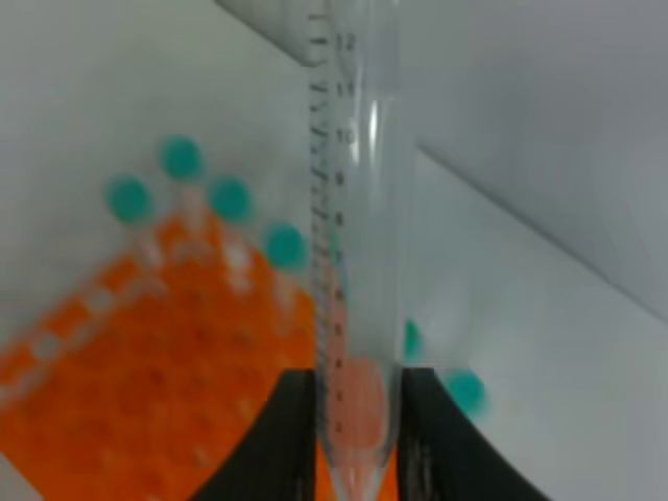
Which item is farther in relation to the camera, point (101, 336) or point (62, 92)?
point (62, 92)

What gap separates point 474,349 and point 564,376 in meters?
0.06

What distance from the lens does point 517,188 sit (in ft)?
1.56

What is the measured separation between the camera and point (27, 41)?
483mm

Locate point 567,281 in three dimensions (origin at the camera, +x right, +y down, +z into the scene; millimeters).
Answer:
(162, 21, 450)

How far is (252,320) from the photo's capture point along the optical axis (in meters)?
0.37

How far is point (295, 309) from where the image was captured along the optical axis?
0.37m

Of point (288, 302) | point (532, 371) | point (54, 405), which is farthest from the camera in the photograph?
point (532, 371)

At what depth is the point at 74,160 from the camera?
0.44 meters

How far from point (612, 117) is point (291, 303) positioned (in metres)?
0.23

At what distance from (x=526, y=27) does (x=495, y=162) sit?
0.363 ft

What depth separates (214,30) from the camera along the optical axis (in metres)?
0.51

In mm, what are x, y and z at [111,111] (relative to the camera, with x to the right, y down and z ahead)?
(-164, -102, 465)

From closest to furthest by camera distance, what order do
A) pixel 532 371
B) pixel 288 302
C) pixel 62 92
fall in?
pixel 288 302 → pixel 532 371 → pixel 62 92

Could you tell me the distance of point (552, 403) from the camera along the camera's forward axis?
408 mm

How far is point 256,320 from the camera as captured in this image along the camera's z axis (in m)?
0.37

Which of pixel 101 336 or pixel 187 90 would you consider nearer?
pixel 101 336

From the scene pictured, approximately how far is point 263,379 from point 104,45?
0.984 feet

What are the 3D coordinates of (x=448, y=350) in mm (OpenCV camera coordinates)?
(73, 64, 414)

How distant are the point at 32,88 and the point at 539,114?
35.7 cm

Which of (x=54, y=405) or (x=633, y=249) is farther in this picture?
(x=633, y=249)

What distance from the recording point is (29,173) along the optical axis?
43.5cm

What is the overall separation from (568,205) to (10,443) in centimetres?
37.6
